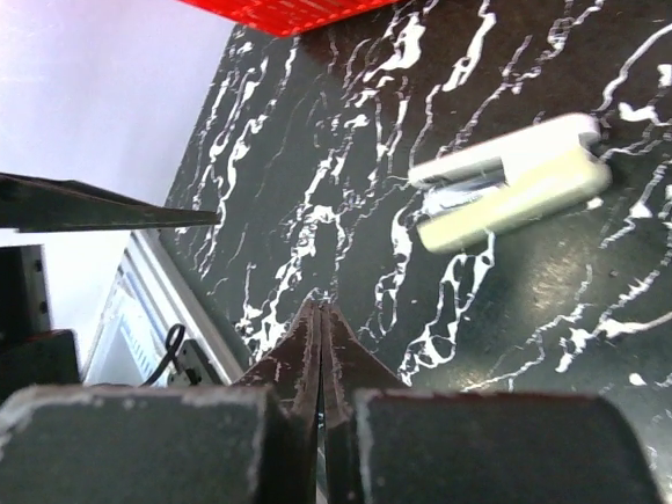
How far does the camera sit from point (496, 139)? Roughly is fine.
roughly 0.25 m
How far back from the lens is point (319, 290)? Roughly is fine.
roughly 0.37 m
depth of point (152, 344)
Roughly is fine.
roughly 0.54 m
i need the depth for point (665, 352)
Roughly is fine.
roughly 0.21 m
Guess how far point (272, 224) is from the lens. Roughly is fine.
roughly 0.41 m
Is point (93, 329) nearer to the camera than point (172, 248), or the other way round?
point (172, 248)
